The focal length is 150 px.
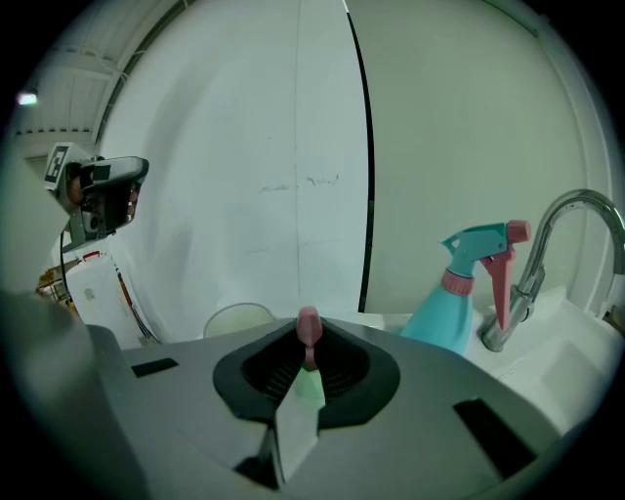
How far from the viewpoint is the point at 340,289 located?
221mm

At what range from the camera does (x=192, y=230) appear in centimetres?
27.3

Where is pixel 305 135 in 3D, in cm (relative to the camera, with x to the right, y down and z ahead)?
(-1.1, -15.7, 17.5)

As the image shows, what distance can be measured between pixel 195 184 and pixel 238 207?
5.22 inches

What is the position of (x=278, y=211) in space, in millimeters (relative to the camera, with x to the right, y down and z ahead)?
(-51, -55, 214)

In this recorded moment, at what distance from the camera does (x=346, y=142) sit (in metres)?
0.164

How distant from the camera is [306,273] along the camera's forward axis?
0.748ft

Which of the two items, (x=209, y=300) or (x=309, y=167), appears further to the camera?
(x=209, y=300)

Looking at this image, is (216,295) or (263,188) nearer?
(263,188)

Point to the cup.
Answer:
[239, 317]

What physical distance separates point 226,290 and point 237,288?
3.8 centimetres

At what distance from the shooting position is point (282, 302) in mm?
255

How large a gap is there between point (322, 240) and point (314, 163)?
0.352 feet

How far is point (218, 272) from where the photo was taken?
0.921 feet

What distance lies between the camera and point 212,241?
0.265m

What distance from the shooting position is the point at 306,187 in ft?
0.638

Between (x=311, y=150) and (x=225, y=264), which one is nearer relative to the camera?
(x=311, y=150)

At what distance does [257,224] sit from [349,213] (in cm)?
14.4
